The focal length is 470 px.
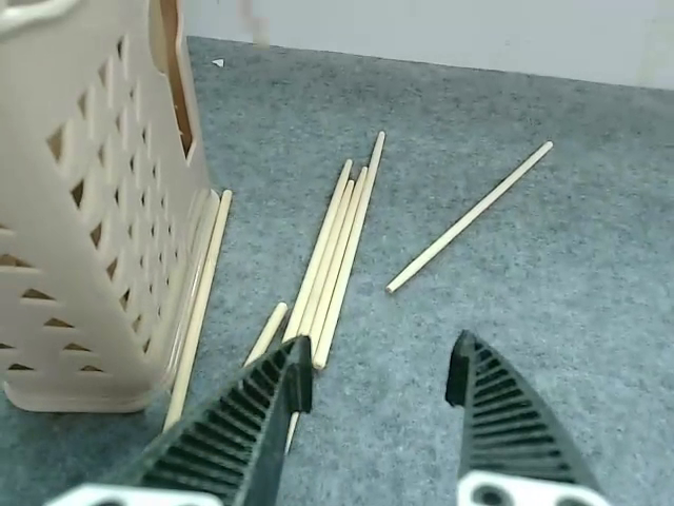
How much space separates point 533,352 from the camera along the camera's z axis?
22.1cm

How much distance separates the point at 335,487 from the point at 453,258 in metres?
0.13

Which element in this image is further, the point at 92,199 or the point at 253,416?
the point at 92,199

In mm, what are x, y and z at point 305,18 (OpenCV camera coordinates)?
(-35, -200, 407)

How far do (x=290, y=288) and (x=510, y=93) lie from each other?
0.25m

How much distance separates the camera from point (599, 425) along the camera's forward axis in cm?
20.2

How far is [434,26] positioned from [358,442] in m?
0.35

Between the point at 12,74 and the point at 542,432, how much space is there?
0.421 ft

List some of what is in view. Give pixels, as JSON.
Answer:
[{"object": "basket", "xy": [96, 233]}]

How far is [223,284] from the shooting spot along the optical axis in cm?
22.9

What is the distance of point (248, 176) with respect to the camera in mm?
279

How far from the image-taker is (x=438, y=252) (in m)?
0.26

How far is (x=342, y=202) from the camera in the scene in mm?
270

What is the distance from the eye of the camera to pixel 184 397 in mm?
192

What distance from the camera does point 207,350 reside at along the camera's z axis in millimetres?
206

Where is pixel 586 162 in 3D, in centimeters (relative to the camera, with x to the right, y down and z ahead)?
(16.1, -6.1, 32.2)

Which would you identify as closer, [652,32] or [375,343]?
[375,343]

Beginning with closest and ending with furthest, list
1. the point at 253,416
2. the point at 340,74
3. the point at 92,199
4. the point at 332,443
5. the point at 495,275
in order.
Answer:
1. the point at 253,416
2. the point at 92,199
3. the point at 332,443
4. the point at 495,275
5. the point at 340,74
